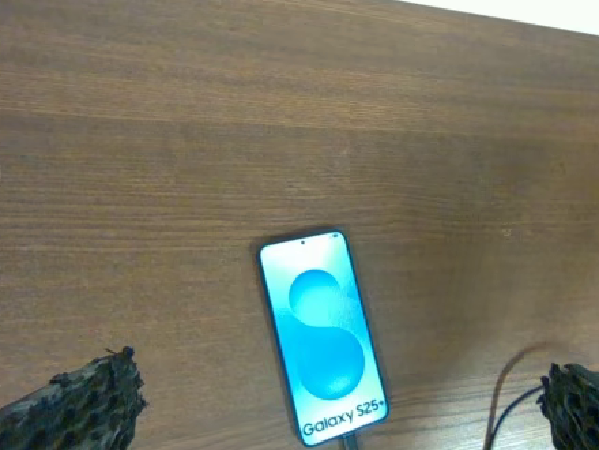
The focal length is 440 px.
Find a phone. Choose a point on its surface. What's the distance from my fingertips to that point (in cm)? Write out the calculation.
Where the fingertips would meet: pixel (346, 384), depth ≈ 9.5 cm
Phone: pixel (312, 287), depth ≈ 35.5 cm
Ahead = object depth − fingertip depth = 35.5 − 9.5 = 26.0 cm
Right of the fingertips ≈ -3.0 cm
Down from the fingertips ≈ 1.4 cm
Straight-line distance = √(ahead² + right² + down²) = √(26.0² + (-3.0)² + 1.4²) = 26.2 cm
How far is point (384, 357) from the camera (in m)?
0.373
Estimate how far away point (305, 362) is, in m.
0.342
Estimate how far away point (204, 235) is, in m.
0.344
